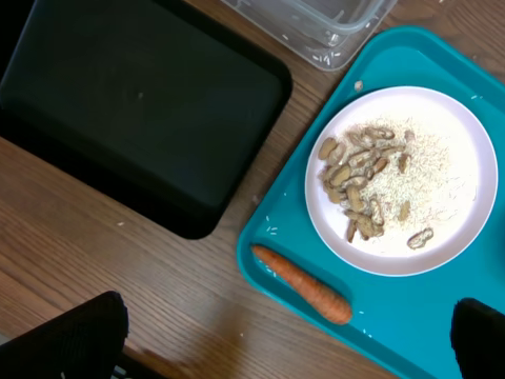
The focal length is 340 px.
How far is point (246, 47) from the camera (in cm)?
32.7
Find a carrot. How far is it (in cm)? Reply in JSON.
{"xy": [327, 301], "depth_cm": 34.9}
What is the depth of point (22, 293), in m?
0.38
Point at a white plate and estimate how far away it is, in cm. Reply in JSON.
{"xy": [409, 101], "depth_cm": 33.0}
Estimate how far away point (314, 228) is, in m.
0.36
